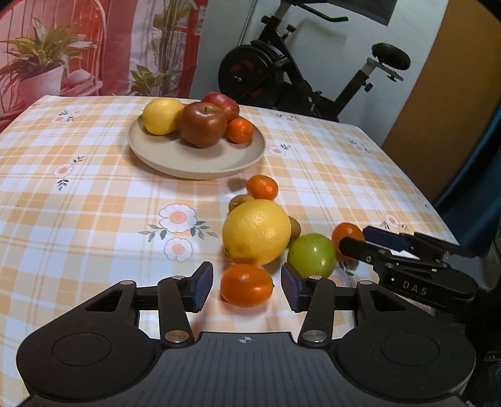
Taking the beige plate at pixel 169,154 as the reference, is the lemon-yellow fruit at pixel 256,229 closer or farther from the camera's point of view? closer
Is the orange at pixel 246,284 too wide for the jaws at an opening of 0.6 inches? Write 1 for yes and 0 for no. 1
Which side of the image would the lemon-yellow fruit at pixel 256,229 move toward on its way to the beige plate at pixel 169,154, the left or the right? left
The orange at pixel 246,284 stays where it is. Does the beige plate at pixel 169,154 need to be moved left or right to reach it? right
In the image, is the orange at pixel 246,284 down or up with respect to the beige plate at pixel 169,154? down
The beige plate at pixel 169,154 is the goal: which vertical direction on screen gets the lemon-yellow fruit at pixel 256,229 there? up
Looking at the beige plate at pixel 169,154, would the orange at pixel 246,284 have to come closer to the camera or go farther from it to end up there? farther
